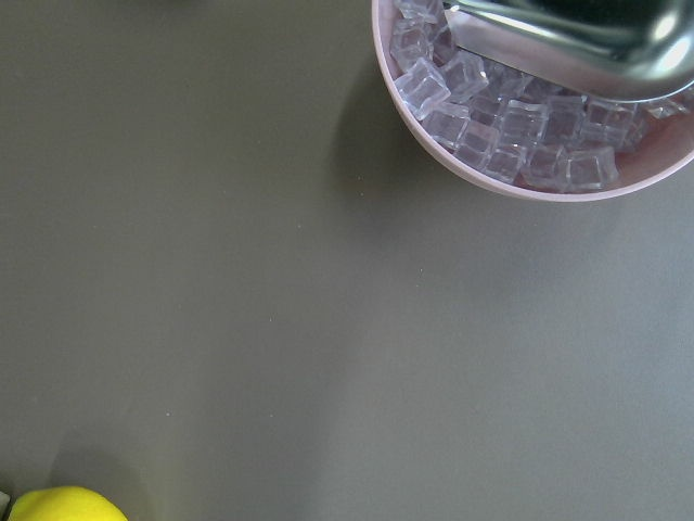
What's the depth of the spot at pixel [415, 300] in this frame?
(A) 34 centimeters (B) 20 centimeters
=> (A)
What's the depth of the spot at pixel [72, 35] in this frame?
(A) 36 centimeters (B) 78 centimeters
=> (A)
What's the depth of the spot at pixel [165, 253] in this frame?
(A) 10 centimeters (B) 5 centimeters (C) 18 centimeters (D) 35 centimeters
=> (D)
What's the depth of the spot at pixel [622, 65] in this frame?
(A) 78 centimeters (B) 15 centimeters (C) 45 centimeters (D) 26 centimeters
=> (D)
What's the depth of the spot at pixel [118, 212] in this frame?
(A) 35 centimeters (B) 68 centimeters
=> (A)
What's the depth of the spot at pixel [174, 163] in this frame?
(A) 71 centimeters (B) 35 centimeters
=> (B)
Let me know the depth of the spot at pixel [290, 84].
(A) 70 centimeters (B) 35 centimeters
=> (B)
